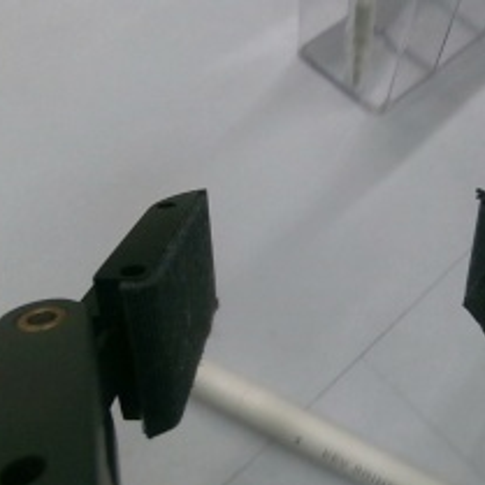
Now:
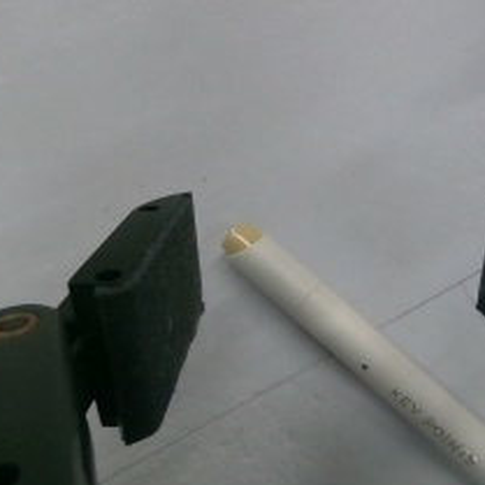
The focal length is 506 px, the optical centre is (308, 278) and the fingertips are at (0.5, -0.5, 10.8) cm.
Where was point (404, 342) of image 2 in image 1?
[329, 412]
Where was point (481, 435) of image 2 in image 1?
[402, 469]
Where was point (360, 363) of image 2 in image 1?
[294, 439]
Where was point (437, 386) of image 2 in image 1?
[359, 441]
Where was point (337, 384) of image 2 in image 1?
[283, 460]
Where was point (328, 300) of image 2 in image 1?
[259, 397]
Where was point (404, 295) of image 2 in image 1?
[321, 377]
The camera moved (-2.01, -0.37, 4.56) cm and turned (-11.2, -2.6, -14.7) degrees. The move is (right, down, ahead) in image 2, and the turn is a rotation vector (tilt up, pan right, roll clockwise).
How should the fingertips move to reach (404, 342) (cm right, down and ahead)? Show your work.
Same point in image 1: (329, 412)
Lens distortion: small
With the camera's turn undone = (329, 412) rotated by (11.2, 2.6, 14.7) degrees = (330, 315)
Disparity in x = 330 - 404 = -74 px
Pixels from centre = 330 - 308 = 22 px
Depth = (focal length * move right - pixels from centre * move ahead) / disparity = (506 * (-2.01) - 22 * 4.56) / (-74) = (-1017.06 - 100.32) / (-74) = -1117.38 / (-74) = 15.1 cm
Right of the camera = (x - centre x) * depth / focal length = (404 - 308) * 15.1 / 506 = 2.9 cm
Down from the camera = (y - centre y) * depth / focal length = (342 - 278) * 15.1 / 506 = 1.9 cm
Offset = (right, down, depth) - fingertips = (2.9, 1.9, 15.1) - (0.5, -0.5, 10.8) = (2.4, 2.4, 4.3) cm
If I closed now, would that point be between the fingertips? no
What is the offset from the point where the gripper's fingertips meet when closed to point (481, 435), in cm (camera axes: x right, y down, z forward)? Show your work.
Same point in image 1: (402, 469)
Lens distortion: small
With the camera's turn undone = (402, 469) rotated by (11.2, 2.6, 14.7) degrees = (383, 384)
Disparity in x = 383 - 481 = -98 px
Pixels from centre = 383 - 308 = 75 px
Depth = (focal length * move right - pixels from centre * move ahead) / disparity = (506 * (-2.01) - 75 * 4.56) / (-98) = (-1017.06 - 342) / (-98) = -1359.06 / (-98) = 13.9 cm
Right of the camera = (x - centre x) * depth / focal length = (481 - 308) * 13.9 / 506 = 4.8 cm
Down from the camera = (y - centre y) * depth / focal length = (435 - 278) * 13.9 / 506 = 4.3 cm
Offset = (right, down, depth) - fingertips = (4.8, 4.3, 13.9) - (0.5, -0.5, 10.8) = (4.3, 4.8, 3.1) cm
If I closed now, would that point be between the fingertips? no
